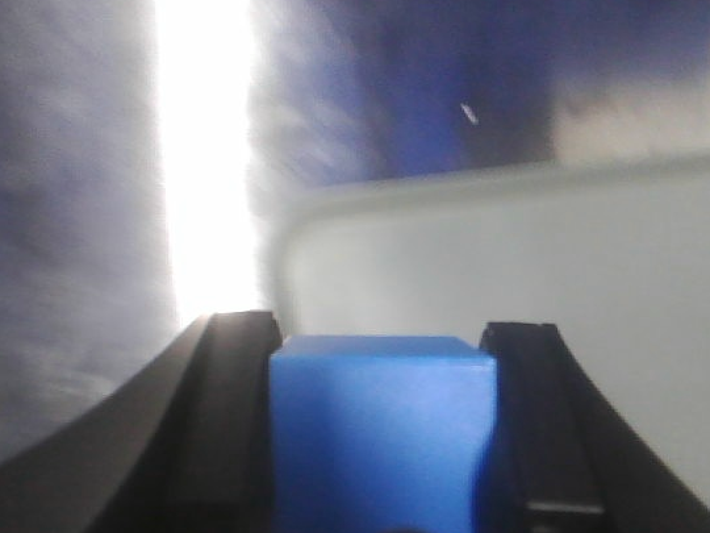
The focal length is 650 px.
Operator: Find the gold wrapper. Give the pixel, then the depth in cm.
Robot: can't see any gold wrapper
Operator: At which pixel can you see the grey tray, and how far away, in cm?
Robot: [587, 280], 30.8 cm
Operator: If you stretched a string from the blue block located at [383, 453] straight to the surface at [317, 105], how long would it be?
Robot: 24.5 cm
